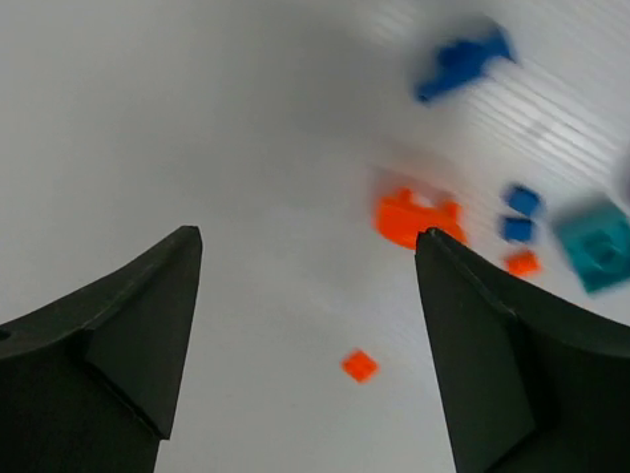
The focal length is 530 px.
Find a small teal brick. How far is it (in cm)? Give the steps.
Position in the image: (597, 239)
Edge pixels: (585, 212), (617, 282)
Span in pixels = √((617 − 585)² + (282 − 212)²) = 77 px
Real span ≈ 3.6 cm
Depth = focal length × real span / span in pixels = 530 × 3.6 / 77 = 24.8 cm
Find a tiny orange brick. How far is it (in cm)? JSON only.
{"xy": [358, 366], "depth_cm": 30.9}
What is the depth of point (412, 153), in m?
0.27
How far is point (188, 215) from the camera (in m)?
0.30
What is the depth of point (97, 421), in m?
0.08
